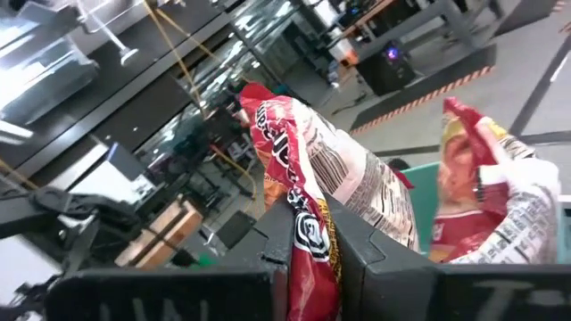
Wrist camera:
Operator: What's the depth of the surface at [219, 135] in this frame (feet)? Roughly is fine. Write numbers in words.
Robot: Thirteen feet.
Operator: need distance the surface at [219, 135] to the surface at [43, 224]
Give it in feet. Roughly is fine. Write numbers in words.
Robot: Twelve feet.
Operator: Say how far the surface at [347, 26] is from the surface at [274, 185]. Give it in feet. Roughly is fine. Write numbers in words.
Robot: Thirteen feet.
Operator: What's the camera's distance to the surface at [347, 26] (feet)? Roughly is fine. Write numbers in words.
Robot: Eleven feet.
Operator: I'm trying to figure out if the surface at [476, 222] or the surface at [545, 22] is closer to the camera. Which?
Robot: The surface at [476, 222].
